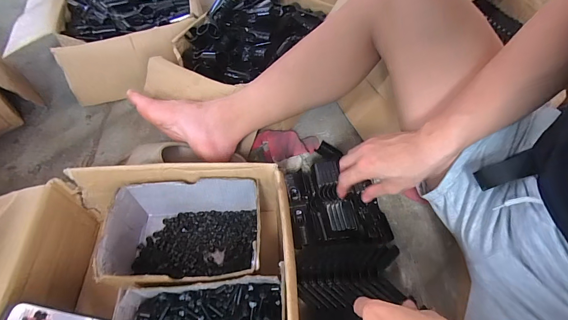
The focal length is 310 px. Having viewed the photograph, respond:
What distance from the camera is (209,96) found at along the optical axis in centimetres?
58.8

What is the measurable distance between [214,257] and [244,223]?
0.233 ft

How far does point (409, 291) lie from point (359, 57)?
376 mm

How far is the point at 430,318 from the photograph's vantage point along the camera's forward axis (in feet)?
0.852

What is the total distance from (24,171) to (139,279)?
418 mm

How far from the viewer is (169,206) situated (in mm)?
520

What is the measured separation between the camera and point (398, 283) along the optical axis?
489 millimetres

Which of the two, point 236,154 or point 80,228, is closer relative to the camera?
point 80,228

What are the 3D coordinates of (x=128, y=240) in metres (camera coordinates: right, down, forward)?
(-0.243, 0.125, 0.482)

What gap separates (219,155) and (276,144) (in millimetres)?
119

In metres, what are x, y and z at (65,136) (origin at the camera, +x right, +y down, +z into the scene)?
(-0.472, -0.051, 0.667)

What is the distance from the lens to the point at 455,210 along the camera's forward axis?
43.9 centimetres

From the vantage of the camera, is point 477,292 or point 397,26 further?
point 397,26

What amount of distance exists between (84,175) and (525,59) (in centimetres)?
58.3

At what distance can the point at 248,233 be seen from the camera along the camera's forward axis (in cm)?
50.0

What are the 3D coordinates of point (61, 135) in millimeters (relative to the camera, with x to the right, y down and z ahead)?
(-482, -52, 668)

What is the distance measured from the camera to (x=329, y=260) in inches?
19.27

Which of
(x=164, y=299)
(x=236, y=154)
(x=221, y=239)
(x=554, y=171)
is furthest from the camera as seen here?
(x=236, y=154)

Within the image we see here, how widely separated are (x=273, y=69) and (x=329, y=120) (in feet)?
0.711

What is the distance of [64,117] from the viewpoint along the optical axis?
698mm

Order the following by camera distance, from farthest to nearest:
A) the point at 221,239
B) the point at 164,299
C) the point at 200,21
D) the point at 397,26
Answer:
the point at 200,21 → the point at 221,239 → the point at 397,26 → the point at 164,299

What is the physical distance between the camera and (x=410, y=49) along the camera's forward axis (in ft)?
1.492
